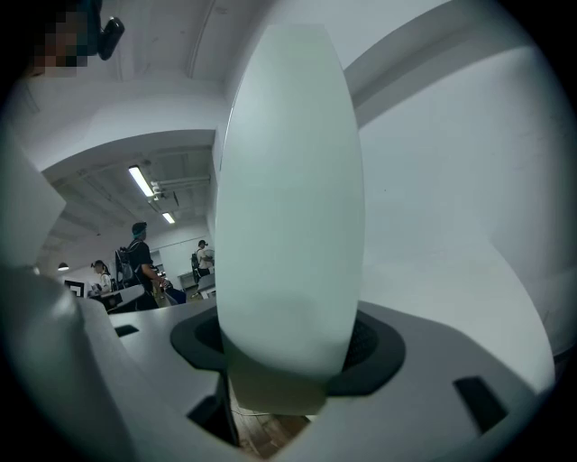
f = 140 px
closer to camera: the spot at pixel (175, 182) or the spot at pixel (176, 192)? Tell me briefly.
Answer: It looks like the spot at pixel (175, 182) is nearer.
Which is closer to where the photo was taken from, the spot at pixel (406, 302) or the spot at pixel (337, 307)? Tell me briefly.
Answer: The spot at pixel (337, 307), by the look of it.
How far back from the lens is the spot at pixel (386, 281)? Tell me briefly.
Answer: I'd estimate 53.3 cm.
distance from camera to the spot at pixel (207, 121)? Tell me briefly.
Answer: Approximately 99.0 cm.
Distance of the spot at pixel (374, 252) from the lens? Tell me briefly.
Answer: It's roughly 56.7 cm from the lens.
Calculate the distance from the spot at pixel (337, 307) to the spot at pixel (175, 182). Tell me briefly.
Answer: Just about 366.5 cm.
